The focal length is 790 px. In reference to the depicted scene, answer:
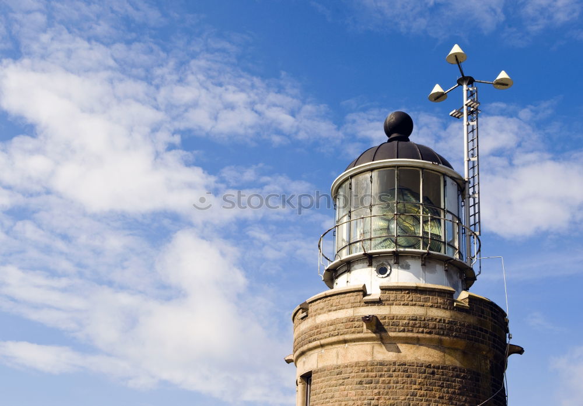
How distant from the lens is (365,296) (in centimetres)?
1550

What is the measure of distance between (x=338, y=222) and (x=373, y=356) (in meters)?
3.47

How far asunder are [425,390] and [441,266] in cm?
273

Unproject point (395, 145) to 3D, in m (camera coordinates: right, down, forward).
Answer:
(2.26, -1.24, 17.12)

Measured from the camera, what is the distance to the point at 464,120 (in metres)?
18.5

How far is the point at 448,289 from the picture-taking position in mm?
15281

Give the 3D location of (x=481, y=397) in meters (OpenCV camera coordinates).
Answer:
(3.61, 3.70, 14.98)

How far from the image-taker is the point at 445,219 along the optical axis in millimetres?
16438

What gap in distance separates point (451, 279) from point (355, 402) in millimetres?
3350

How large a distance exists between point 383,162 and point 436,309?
3398mm

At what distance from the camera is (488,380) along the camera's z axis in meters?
15.3

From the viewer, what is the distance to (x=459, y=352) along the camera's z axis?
49.4 ft

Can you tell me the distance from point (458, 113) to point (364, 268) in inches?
198

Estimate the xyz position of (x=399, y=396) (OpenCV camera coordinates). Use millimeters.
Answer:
(1974, 3552, 14461)

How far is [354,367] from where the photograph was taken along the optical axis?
15016 mm

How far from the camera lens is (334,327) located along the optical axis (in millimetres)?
15570

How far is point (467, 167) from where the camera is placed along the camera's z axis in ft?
58.8

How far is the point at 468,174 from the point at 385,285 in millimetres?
4085
